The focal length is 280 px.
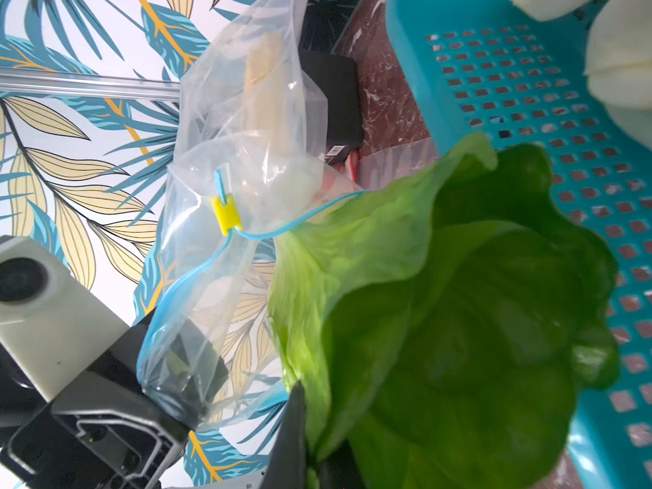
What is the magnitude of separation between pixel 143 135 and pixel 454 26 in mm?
744

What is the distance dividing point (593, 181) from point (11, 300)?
0.31 meters

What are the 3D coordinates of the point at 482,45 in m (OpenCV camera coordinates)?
(0.108, -0.130, 0.202)

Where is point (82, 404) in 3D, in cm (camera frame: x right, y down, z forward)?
(-11.4, 7.0, 12.7)

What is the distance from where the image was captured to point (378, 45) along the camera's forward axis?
16.44 inches

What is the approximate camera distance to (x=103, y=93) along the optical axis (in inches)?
25.36

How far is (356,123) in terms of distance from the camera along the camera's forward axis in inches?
18.56

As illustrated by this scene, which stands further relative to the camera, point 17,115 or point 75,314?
point 17,115

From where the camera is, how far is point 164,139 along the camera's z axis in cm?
70.4

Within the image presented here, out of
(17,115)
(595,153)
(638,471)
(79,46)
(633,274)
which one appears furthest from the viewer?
(17,115)

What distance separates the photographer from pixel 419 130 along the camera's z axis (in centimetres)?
35.1

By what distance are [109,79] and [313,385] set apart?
86.0 centimetres

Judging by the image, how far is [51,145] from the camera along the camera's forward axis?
61.6cm

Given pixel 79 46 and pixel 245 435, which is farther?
pixel 245 435

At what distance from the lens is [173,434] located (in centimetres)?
10.9

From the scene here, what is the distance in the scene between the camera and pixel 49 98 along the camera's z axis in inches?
24.23

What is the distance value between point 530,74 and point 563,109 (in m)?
0.03

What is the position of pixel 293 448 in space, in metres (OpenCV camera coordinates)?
(-0.008, 0.045, 0.068)

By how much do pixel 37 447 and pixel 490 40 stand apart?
13.70 inches

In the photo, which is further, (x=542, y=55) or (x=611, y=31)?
(x=542, y=55)

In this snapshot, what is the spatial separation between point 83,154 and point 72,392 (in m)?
0.73

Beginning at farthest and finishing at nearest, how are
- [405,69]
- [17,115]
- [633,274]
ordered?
[17,115] → [405,69] → [633,274]

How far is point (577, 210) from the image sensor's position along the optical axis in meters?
0.16
